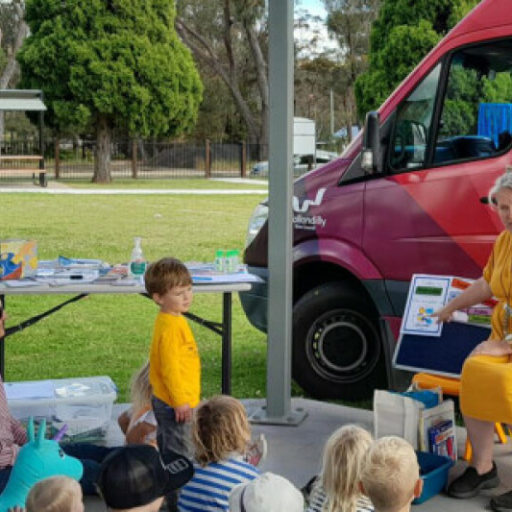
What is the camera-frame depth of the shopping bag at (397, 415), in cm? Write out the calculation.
Edges: (374, 390), (417, 447)
Physical size across the view ≈ 28.5 cm
Apparent size = √((417 − 374)² + (447 − 390)²) = 71 px
Focal length ≈ 1260 px
Distance = focal length × physical size / apparent size = 1260 × 28.5 / 71 = 505.8 cm
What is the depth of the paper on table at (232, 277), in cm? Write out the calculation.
Edges: (192, 278), (260, 277)
Physical size across the view ≈ 32.3 cm
Apparent size = √((260 − 192)² + (278 − 277)²) = 68 px
Distance = focal length × physical size / apparent size = 1260 × 32.3 / 68 = 598.5 cm
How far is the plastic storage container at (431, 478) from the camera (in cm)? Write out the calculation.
Edges: (422, 451), (422, 504)
Physical size across the view ≈ 20.1 cm
Apparent size = 504 − 451 = 53 px
Distance = focal length × physical size / apparent size = 1260 × 20.1 / 53 = 477.8 cm
